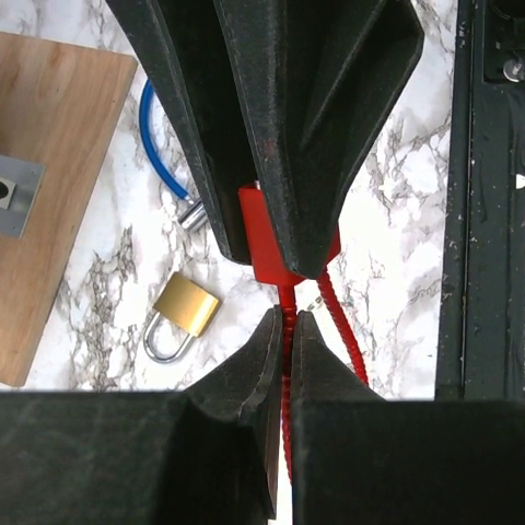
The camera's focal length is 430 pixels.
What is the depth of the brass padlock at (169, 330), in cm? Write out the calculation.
Real size ≈ 10.2 cm
Edges: (152, 358), (198, 286)
Apparent size = √((198 - 152)² + (358 - 286)²) = 85 px
Distance = focal length × real size / apparent size = 430 × 10.2 / 85 = 51.6 cm
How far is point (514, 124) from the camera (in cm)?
47.9
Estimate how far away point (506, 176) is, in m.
0.47
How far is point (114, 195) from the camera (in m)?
0.54
